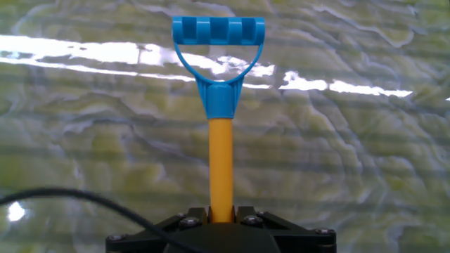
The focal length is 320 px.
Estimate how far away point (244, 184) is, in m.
0.333
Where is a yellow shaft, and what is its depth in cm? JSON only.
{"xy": [221, 126], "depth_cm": 15.9}
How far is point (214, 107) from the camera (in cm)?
16.0
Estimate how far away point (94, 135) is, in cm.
33.5
